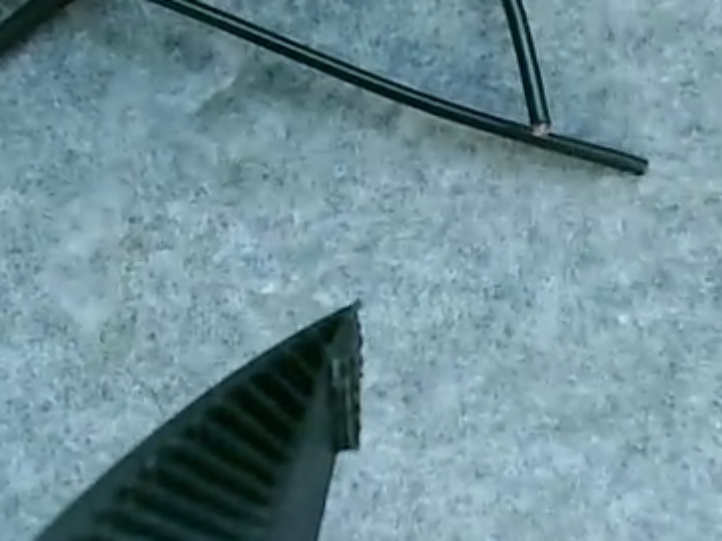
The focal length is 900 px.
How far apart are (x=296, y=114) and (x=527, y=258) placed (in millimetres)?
59

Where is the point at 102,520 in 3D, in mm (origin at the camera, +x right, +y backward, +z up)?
(-26, -95, -25)

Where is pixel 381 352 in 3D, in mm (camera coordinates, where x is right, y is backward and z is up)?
(5, -199, -18)

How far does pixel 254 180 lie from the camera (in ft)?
0.655

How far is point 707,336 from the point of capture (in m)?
0.186

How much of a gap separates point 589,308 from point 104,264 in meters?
0.108

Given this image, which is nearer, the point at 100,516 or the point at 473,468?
the point at 100,516

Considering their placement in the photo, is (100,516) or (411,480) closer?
(100,516)

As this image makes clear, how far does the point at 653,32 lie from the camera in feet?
0.593

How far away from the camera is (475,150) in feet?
0.624

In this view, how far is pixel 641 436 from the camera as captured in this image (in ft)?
0.625

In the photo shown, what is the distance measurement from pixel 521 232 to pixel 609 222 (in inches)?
0.72

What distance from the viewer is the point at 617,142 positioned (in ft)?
0.608

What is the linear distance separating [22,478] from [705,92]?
0.574ft

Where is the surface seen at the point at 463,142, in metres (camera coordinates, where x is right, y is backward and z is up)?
(0.022, -0.190, 0.027)

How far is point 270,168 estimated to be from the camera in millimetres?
198

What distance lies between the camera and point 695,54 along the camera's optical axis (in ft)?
0.590

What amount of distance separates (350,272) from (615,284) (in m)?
0.057

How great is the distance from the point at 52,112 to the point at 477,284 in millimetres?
103

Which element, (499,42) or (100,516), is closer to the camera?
(100,516)

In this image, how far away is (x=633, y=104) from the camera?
18.3 centimetres
